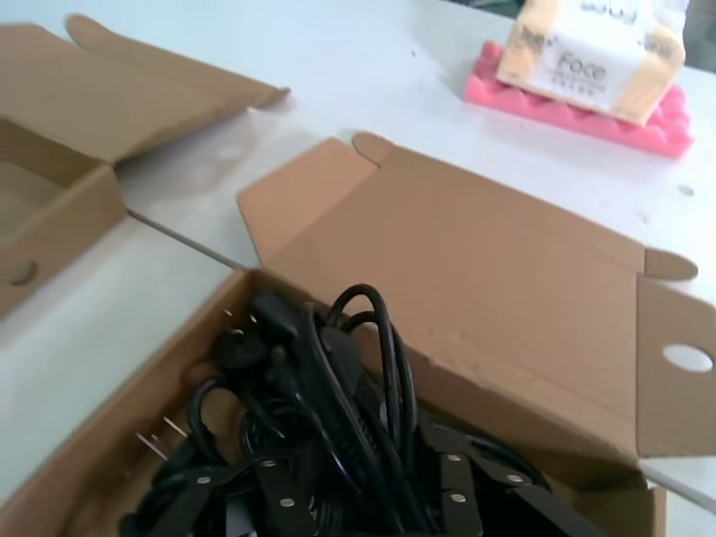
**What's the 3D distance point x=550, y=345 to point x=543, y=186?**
19.8 centimeters

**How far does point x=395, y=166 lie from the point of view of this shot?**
39.6 centimeters

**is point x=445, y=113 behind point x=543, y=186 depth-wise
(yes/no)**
yes

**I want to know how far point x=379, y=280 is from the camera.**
28.2 centimeters

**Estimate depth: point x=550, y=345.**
26.3 centimeters

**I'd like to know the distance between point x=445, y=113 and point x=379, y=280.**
27.1 centimeters

